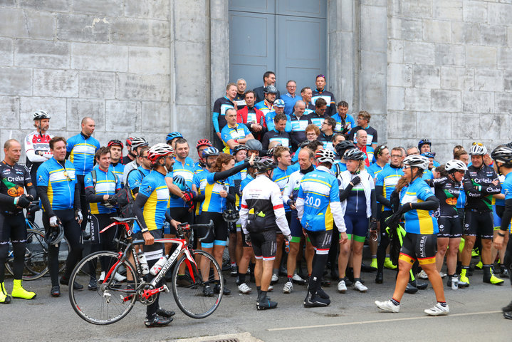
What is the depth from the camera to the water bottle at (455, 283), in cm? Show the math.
Edges: (454, 274), (454, 290)
Physical size across the line of sight ≈ 25.2 cm
Size in pixels = 290 - 274 = 16 px
Focal length ≈ 590 px
Depth = focal length * physical size / size in pixels = 590 * 25.2 / 16 = 929.2 cm
